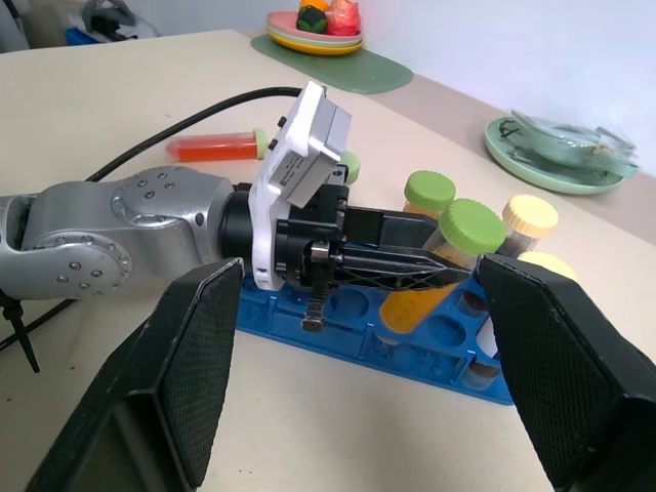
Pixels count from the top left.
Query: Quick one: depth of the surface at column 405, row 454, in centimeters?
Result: 25.5 cm.
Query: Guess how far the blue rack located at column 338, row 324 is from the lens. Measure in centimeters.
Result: 27.4 cm.
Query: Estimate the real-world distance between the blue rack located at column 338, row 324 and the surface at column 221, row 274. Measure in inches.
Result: 7.6 in.
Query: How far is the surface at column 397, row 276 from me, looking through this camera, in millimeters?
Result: 210 mm.
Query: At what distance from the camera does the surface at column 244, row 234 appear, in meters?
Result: 0.217 m.
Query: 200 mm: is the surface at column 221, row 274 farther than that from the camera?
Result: Nope.
